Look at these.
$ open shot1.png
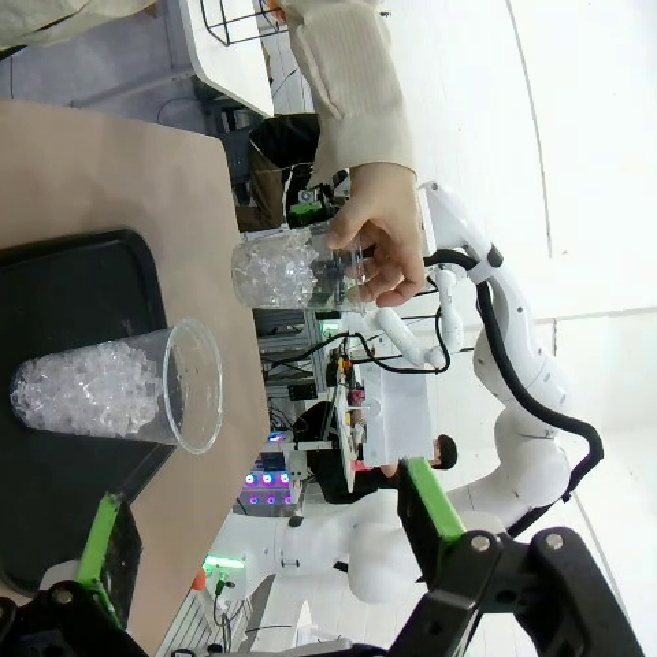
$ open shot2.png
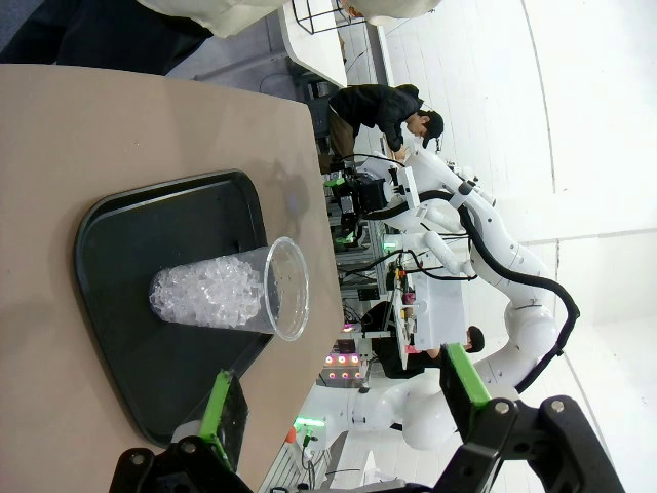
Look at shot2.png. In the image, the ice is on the left.
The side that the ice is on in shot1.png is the left.
